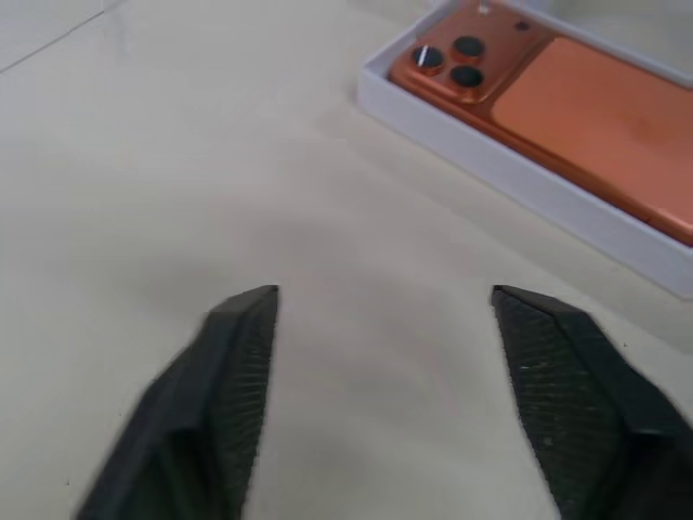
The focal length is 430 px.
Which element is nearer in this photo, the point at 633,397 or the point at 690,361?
the point at 633,397

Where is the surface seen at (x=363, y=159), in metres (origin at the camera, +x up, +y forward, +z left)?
(0.047, 0.197, -0.008)

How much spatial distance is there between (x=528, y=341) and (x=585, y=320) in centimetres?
1.2

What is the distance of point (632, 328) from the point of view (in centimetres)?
16.2

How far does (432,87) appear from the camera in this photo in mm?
184

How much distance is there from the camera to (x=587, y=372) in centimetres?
6.5

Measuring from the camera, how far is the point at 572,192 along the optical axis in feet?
0.548

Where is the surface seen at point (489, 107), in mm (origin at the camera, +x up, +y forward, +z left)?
(65, 180, -61)

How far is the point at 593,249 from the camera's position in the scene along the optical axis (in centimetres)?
17.8

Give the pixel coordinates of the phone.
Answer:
(585, 98)

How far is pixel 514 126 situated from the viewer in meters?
0.174

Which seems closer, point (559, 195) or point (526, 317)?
point (526, 317)

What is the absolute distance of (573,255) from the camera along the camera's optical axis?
6.96 inches

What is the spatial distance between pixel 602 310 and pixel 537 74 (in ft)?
0.356

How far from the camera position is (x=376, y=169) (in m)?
0.195

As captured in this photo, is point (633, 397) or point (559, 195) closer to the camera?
point (633, 397)

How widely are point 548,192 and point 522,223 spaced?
0.017m
